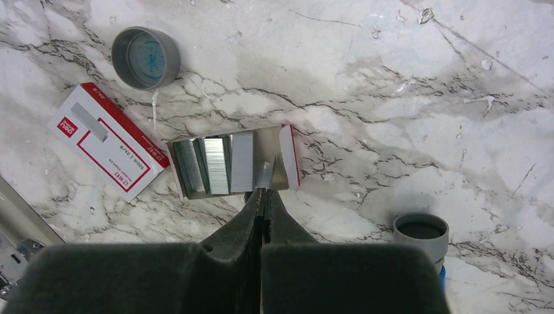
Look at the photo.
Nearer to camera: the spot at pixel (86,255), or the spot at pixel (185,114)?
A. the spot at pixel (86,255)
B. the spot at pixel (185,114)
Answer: A
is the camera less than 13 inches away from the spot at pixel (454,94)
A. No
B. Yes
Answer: B
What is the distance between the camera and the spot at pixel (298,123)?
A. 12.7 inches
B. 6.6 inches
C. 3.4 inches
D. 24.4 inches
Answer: B
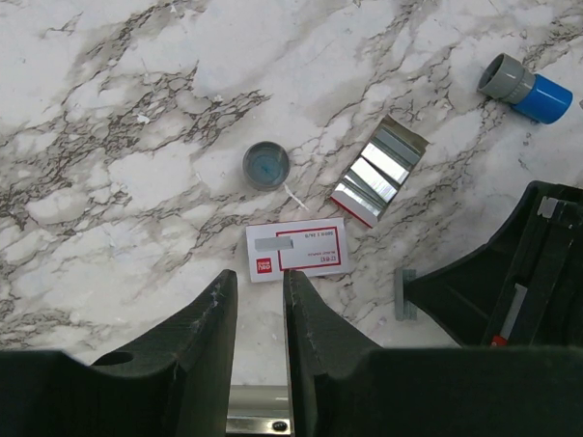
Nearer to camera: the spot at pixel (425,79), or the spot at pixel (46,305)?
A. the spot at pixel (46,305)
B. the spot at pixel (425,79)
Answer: A
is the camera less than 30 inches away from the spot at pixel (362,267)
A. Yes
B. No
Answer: A
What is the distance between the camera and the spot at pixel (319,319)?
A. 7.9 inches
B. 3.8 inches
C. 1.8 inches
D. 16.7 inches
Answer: B
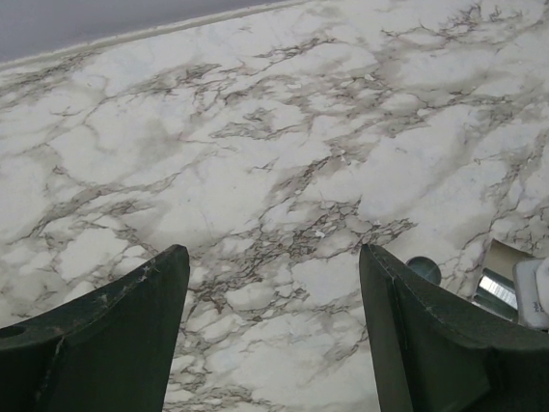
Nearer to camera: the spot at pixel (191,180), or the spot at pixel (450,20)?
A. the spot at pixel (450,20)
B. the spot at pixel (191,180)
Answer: B
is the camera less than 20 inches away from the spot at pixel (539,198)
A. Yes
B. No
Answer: A
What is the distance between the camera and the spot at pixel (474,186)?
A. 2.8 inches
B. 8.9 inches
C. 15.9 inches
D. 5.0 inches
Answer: C
